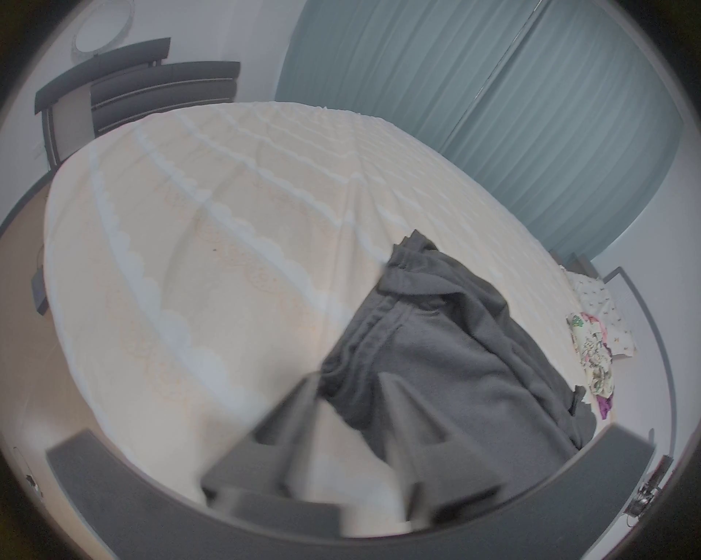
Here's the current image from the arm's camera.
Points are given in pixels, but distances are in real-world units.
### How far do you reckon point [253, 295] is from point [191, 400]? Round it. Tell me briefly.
It's about 7 cm.

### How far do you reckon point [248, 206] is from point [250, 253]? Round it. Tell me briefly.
It's about 5 cm.

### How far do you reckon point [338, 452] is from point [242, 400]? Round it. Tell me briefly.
It's about 6 cm.

